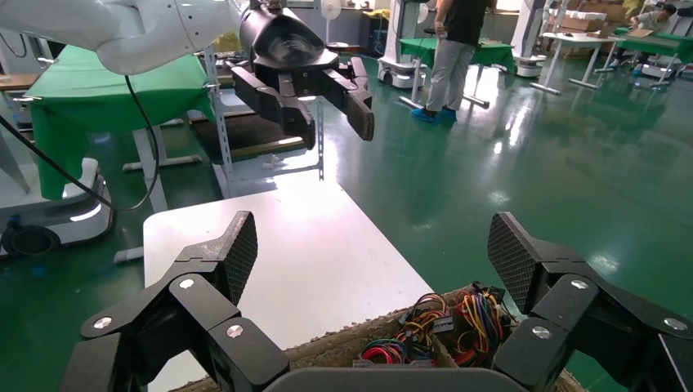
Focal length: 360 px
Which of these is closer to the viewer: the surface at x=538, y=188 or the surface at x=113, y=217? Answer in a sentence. The surface at x=113, y=217 is nearer.
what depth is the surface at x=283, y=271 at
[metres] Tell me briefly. Around 0.79 metres.
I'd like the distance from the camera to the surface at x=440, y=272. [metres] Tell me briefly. Approximately 1.70 metres.
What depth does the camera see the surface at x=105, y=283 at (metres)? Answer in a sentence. Its depth is about 1.52 metres.
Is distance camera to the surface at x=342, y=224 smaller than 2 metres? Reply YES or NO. YES
